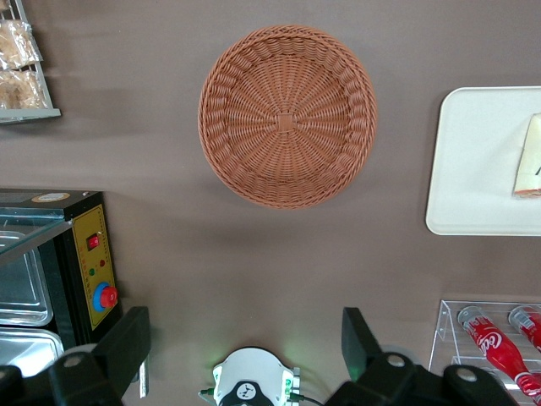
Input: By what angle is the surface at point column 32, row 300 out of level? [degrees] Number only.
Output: 7
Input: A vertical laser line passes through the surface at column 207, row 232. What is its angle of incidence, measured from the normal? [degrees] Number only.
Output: 0
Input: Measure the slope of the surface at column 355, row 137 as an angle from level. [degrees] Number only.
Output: 57
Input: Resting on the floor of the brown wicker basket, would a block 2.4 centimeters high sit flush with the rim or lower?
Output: Yes.
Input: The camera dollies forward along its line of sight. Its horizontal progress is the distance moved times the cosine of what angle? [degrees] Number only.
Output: 72
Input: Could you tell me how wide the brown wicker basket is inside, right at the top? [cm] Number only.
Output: 27.4
